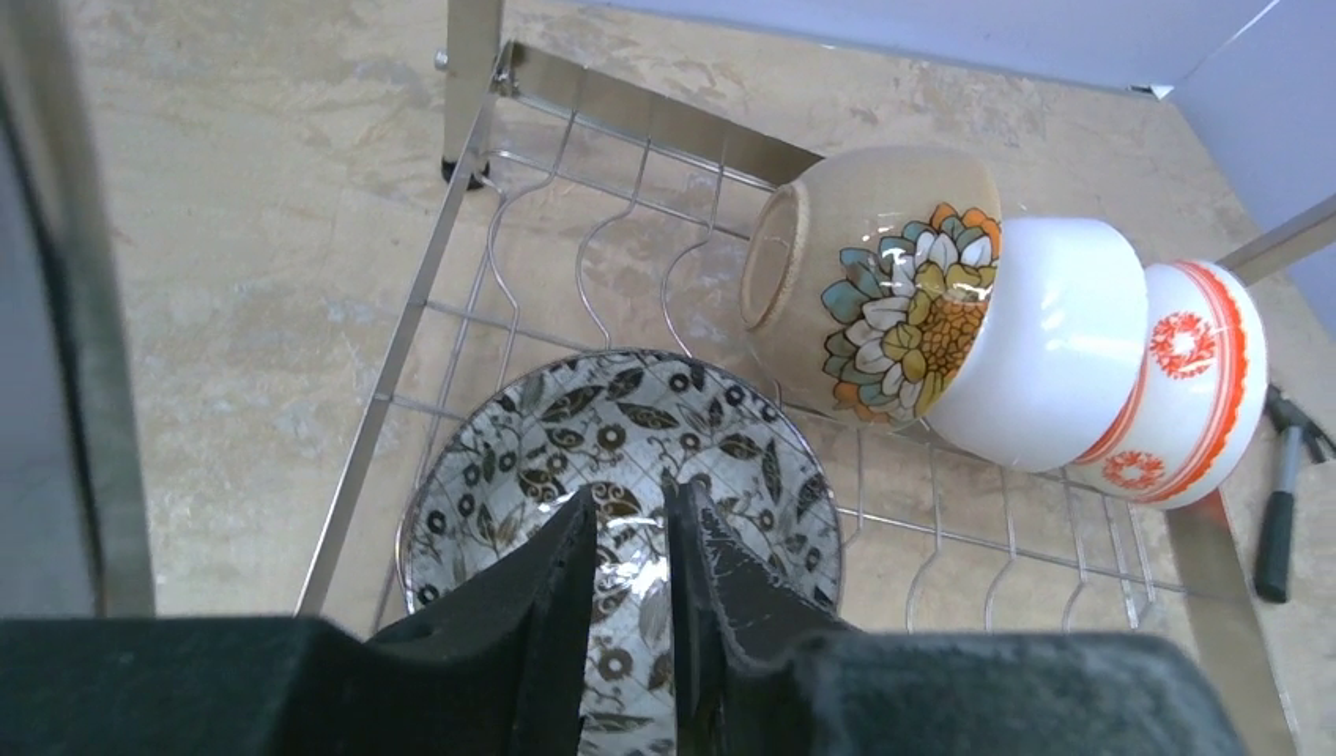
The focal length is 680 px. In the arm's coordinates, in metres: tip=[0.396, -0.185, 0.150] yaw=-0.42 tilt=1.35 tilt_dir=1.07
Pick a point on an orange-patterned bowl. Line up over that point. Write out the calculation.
Orange-patterned bowl: at (1206, 378)
Spot straight below the gripper: (543, 613)
Offset right in the image ≈ 0.223 m
Offset up in the image ≈ 0.075 m
Image right, in the arm's axes = (cos(yaw), sin(yaw)) = (cos(-0.42), sin(-0.42)) = (0.913, -0.408)
Image up, in the arm's axes = (-sin(yaw), cos(yaw)) = (0.408, 0.913)
Move = offset right × image right + offset up × image up = 0.223 × (0.913, -0.408) + 0.075 × (0.408, 0.913) = (0.234, -0.023) m
Target = tip + move = (0.396, -0.185) + (0.234, -0.023) = (0.630, -0.208) m
Distance to move = √(0.234² + (-0.023)²) = 0.235 m
Lined up before the move (within 0.02 m)? 0.235 ≥ 0.02, so no
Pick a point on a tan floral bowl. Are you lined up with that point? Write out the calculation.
Tan floral bowl: at (875, 284)
Spot straight below the gripper: (543, 613)
Offset right in the image ≈ 0.080 m
Offset up in the image ≈ 0.086 m
Image right, in the arm's axes = (cos(yaw), sin(yaw)) = (cos(-0.42), sin(-0.42)) = (0.913, -0.408)
Image up, in the arm's axes = (-sin(yaw), cos(yaw)) = (0.408, 0.913)
Move = offset right × image right + offset up × image up = 0.080 × (0.913, -0.408) + 0.086 × (0.408, 0.913) = (0.108, 0.046) m
Target = tip + move = (0.396, -0.185) + (0.108, 0.046) = (0.504, -0.139) m
Distance to move = √(0.108² + 0.046²) = 0.117 m
Lined up (within 0.02 m)? 0.117 ≥ 0.02, so no
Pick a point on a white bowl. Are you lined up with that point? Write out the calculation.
White bowl: at (1048, 339)
Spot straight below the gripper: (543, 613)
Offset right in the image ≈ 0.153 m
Offset up in the image ≈ 0.081 m
Image right, in the arm's axes = (cos(yaw), sin(yaw)) = (cos(-0.42), sin(-0.42)) = (0.913, -0.408)
Image up, in the arm's axes = (-sin(yaw), cos(yaw)) = (0.408, 0.913)
Move = offset right × image right + offset up × image up = 0.153 × (0.913, -0.408) + 0.081 × (0.408, 0.913) = (0.173, 0.012) m
Target = tip + move = (0.396, -0.185) + (0.173, 0.012) = (0.569, -0.173) m
Distance to move = √(0.173² + 0.012²) = 0.173 m
Lined up (within 0.02 m)? 0.173 ≥ 0.02, so no
